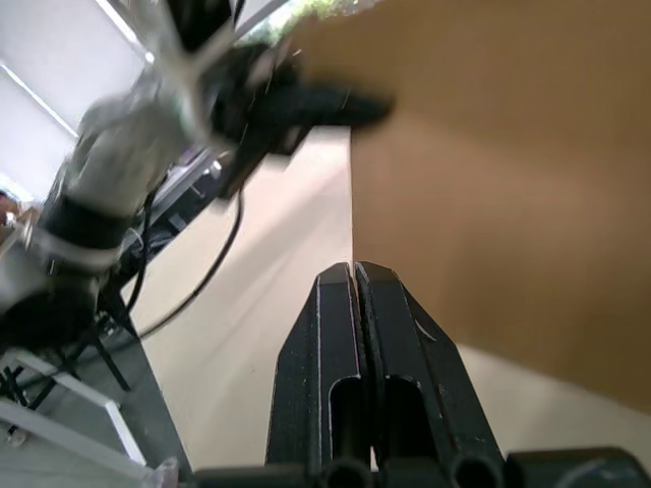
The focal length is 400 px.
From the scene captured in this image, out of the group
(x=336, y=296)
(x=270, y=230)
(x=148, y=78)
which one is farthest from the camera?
(x=270, y=230)

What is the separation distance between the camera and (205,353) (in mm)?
379

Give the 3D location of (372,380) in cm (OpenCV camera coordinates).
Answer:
(0.8, 2.2, 6.4)

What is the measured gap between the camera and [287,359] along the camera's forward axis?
0.07m

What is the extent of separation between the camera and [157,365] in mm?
408

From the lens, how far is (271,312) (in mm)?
367

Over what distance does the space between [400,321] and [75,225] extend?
0.25 m

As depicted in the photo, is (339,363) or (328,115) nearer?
(339,363)

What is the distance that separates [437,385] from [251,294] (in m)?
0.36

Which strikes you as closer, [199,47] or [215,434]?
[199,47]

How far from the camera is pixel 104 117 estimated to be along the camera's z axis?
23.7 cm

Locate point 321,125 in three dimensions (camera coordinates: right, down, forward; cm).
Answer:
(0.1, -5.6, 18.8)

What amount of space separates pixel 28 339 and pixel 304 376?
0.943 ft

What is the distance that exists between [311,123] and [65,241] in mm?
182

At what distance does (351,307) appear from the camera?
2.96 inches

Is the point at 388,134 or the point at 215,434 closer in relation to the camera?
the point at 388,134

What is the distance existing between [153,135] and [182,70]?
63 mm

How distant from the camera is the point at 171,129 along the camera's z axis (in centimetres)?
24.2

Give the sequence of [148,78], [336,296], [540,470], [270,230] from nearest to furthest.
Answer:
[540,470]
[336,296]
[148,78]
[270,230]

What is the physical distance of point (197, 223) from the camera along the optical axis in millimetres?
649

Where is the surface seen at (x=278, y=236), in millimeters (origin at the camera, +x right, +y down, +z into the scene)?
(-49, -10, 464)

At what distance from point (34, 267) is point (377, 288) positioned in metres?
0.26

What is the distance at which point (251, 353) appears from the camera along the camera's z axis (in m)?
0.34
